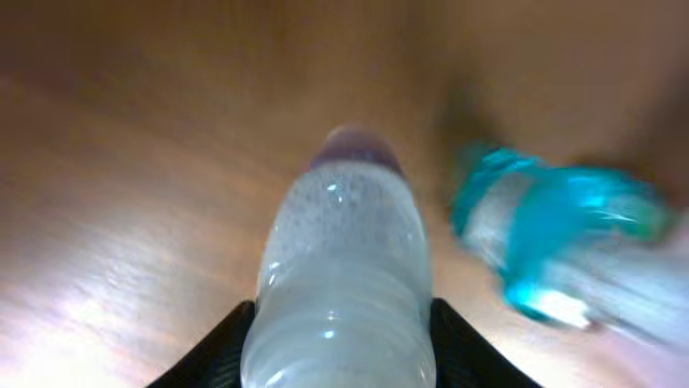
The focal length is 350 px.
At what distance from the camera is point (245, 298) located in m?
0.30

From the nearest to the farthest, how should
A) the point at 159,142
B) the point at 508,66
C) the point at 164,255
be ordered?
the point at 508,66, the point at 159,142, the point at 164,255

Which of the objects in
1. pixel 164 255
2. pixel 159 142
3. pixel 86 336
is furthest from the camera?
pixel 86 336

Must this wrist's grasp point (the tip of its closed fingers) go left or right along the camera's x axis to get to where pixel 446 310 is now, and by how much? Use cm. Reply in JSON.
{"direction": "right", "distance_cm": 2.5}

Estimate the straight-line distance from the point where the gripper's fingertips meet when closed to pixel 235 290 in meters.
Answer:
0.23

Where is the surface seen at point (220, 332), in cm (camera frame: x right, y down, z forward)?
(-2.7, 3.0, 7.5)

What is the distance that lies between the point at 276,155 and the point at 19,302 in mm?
275

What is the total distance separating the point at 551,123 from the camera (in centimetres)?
25.8

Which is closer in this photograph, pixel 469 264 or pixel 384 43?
pixel 384 43

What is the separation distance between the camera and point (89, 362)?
32.4cm

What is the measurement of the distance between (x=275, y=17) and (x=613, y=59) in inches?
9.59

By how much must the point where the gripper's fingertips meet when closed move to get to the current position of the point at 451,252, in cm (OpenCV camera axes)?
(8.6, 1.3, 18.8)

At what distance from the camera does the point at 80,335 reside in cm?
31.8

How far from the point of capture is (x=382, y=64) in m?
0.26

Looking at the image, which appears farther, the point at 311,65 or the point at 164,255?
the point at 164,255

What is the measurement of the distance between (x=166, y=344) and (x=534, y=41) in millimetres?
391

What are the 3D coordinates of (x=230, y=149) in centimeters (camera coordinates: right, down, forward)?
(-9.0, -3.6, 27.4)

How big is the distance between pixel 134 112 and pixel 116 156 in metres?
0.04

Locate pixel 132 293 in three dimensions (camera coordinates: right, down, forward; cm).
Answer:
(-18.8, 8.7, 30.6)

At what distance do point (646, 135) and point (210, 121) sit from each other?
0.33 m

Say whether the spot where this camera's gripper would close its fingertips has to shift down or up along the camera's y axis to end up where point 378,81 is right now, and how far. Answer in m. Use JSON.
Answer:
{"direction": "up", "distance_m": 0.117}

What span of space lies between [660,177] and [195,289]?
15.08 inches

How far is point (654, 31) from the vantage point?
0.24 meters

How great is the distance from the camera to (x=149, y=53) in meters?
0.26

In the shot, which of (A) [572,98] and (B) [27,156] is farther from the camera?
(B) [27,156]

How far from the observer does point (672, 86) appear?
0.814 ft

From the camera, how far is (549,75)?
251 millimetres
